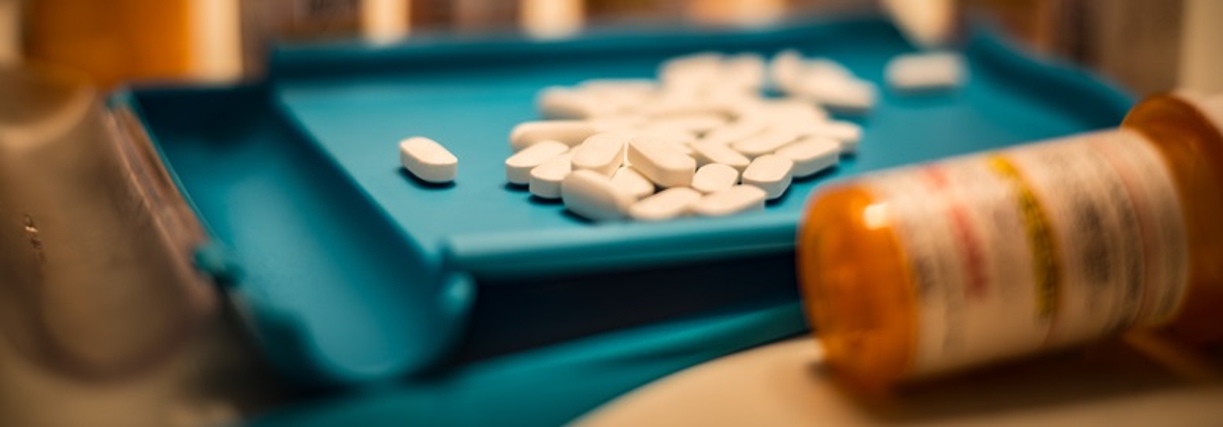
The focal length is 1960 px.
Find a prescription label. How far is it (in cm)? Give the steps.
Position in the image: (1037, 245)
Edge pixels: (911, 270), (1179, 219)
Apparent size = sqrt((1179 - 911)**2 + (270 - 219)**2) = 273 px
Real size ~ 5.2 cm
Distance from the camera = focal length * real size / apparent size = 1960 * 5.2 / 273 = 37.3 cm
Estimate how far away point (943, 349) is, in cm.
36.8
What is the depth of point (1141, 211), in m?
0.38
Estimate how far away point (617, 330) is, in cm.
39.6
